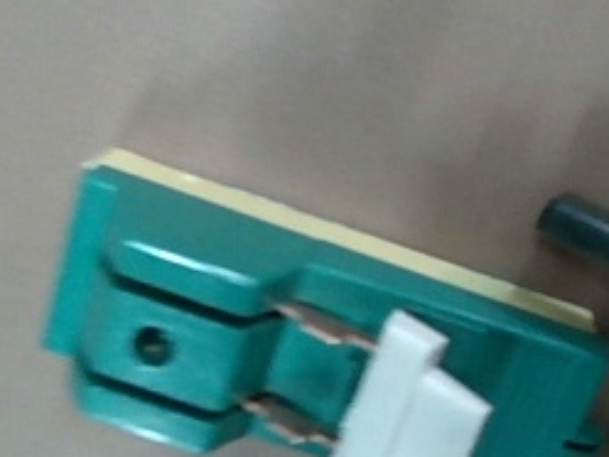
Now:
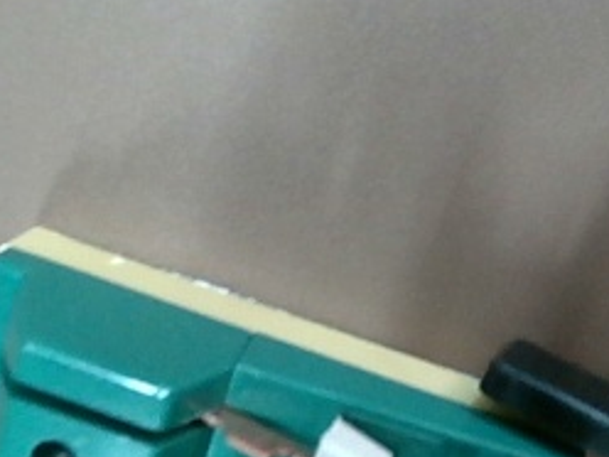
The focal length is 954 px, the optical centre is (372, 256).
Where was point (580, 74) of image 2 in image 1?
[606, 8]
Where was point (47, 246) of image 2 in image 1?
[131, 165]
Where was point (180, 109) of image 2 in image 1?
[247, 40]
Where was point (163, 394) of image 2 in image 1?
[249, 284]
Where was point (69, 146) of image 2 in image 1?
[146, 74]
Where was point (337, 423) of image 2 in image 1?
[397, 312]
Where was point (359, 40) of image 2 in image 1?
out of view
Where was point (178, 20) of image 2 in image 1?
out of view
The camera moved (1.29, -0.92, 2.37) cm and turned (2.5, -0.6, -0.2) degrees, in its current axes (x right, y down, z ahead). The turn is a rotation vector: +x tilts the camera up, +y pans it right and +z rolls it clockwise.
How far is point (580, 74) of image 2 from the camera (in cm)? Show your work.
Same point in image 1: (606, 8)
Lens distortion: small
Corrected for the turn = (606, 8) rotated by (-2.5, 0.6, 0.2) degrees = (615, 52)
Shift in x = 615 - 580 = 35 px
Pixels from centre = 615 - 372 = 243 px
Depth = (focal length · move right - pixels from centre · move ahead) / shift = (954 · 1.29 - 243 · 2.37) / 35 = (1230.66 - 575.91) / 35 = 654.75 / 35 = 18.7 cm
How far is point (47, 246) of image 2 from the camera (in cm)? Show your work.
Same point in image 1: (131, 165)
Lens distortion: small
Corrected for the turn = (131, 165) rotated by (-2.5, 0.6, 0.2) degrees = (143, 206)
Shift in x = 143 - 47 = 96 px
Pixels from centre = 143 - 372 = -229 px
Depth = (focal length · move right - pixels from centre · move ahead) / shift = (954 · 1.29 - (-229) · 2.37) / 96 = (1230.66 - (-542.73)) / 96 = 1773.39 / 96 = 18.5 cm
